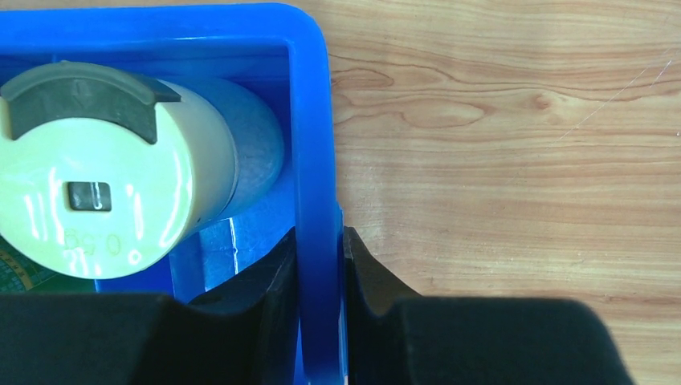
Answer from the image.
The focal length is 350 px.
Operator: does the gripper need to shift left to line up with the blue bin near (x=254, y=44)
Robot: Yes
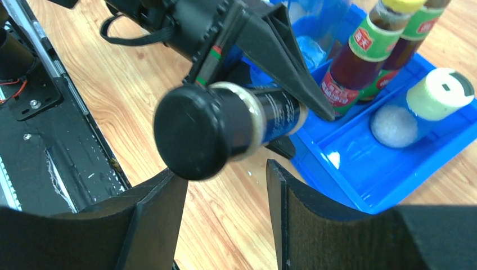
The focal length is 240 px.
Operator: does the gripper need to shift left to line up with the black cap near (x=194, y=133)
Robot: Yes
